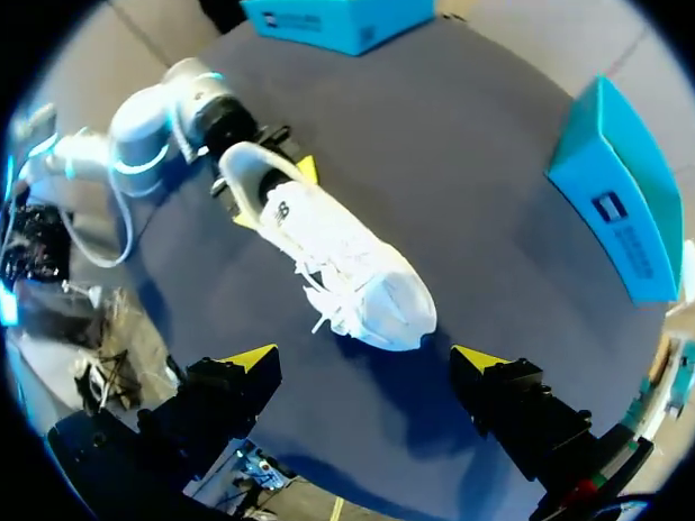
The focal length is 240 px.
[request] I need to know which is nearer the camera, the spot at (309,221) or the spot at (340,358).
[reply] spot at (309,221)
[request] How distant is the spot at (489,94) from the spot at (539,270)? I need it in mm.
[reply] 318
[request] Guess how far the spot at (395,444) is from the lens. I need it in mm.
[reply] 258
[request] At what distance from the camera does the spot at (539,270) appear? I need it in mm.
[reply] 254
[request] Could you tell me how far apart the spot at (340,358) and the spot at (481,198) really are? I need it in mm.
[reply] 285
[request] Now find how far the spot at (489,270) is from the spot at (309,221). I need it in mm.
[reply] 230
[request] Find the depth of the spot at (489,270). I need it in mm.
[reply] 267
